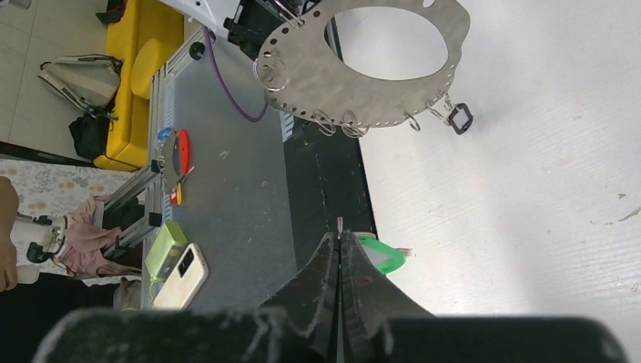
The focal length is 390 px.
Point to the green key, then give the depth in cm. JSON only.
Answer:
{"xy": [381, 255], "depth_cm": 17.0}

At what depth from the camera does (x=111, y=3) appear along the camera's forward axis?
294.2 cm

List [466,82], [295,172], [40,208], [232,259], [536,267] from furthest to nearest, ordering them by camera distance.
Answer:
[40,208] > [232,259] > [295,172] > [466,82] > [536,267]

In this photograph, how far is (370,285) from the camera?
92 millimetres

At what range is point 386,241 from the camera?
0.439 meters

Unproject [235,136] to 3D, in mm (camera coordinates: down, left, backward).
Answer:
(-80, 150, -712)

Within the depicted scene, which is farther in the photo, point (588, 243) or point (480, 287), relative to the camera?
point (480, 287)

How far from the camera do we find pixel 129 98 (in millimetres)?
2397

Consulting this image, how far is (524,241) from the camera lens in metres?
0.338

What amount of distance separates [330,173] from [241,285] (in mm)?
225

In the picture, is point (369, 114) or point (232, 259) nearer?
point (369, 114)

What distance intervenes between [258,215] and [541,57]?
428 mm

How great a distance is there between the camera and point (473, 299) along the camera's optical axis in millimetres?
356

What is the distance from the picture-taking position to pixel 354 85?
0.267 m

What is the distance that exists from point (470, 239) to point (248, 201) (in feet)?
1.220

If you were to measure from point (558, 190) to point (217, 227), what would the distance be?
525 mm

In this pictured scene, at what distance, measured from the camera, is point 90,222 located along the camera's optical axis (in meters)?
0.965

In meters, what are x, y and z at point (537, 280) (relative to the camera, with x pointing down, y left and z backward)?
(0.085, -0.187, -0.323)
